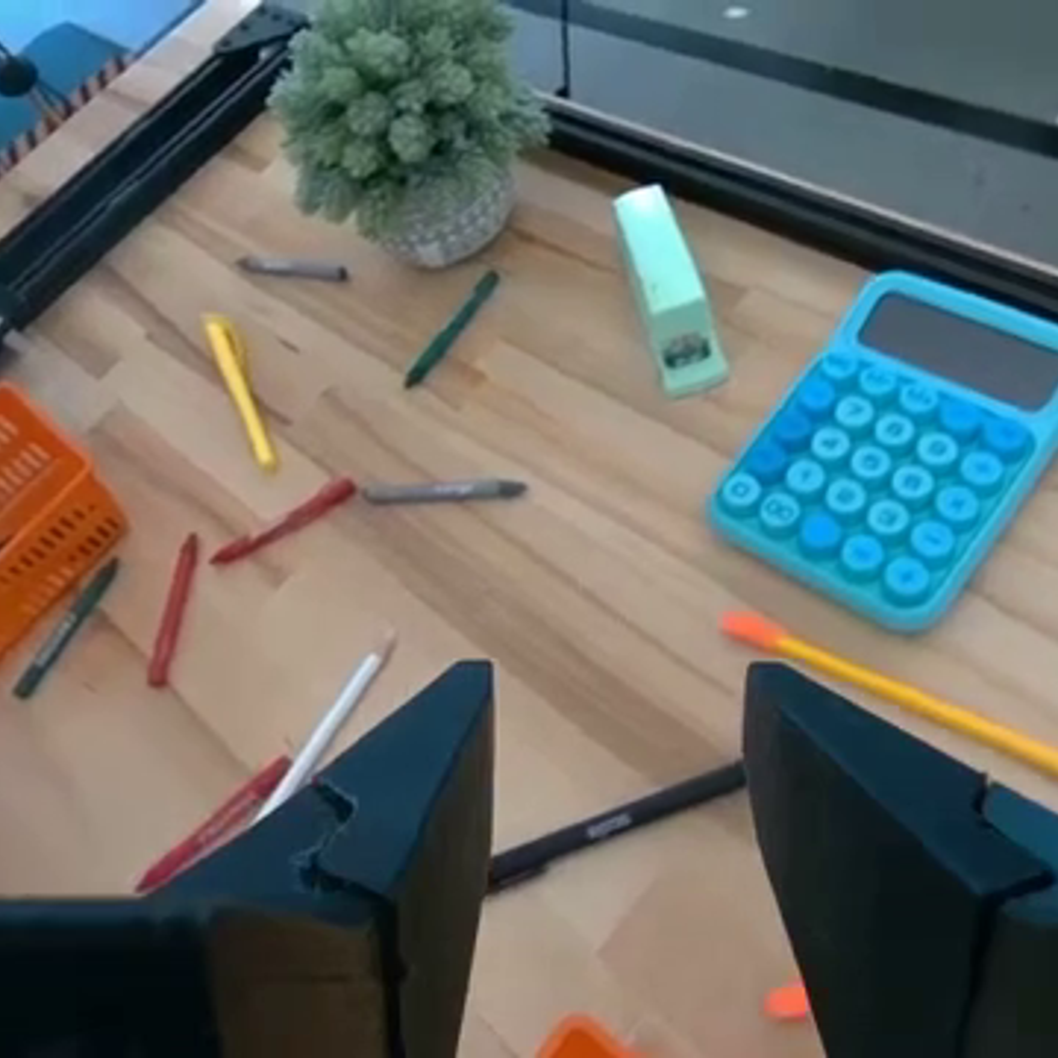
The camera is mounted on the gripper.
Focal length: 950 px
distance from camera to the blue calculator (cm)? No need to be exact.

roughly 41 cm

Find the true width of the blue calculator. Use cm. No need to be exact.

roughly 11 cm

What's the depth to the orange bin @ (1,483) (cm)? No need to be exact.

roughly 57 cm

At what distance from the camera does the black pen @ (518,865) appear (cm)? No need to be exact.

roughly 38 cm

